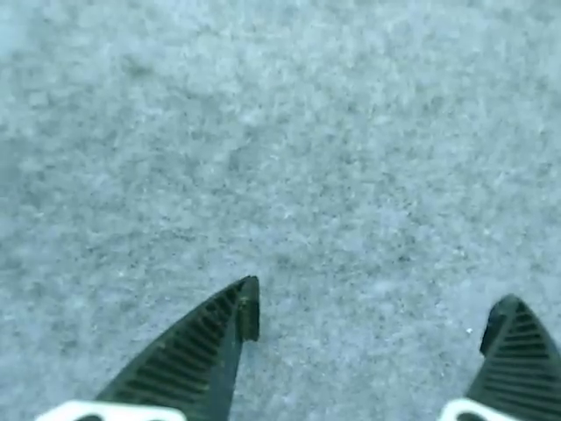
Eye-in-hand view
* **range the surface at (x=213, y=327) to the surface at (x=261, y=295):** 30mm
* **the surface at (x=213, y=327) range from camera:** 99mm
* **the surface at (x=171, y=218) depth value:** 125mm
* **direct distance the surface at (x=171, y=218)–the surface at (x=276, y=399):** 67mm
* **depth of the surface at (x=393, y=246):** 133mm
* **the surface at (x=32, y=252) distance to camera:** 121mm
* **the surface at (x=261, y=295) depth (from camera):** 128mm
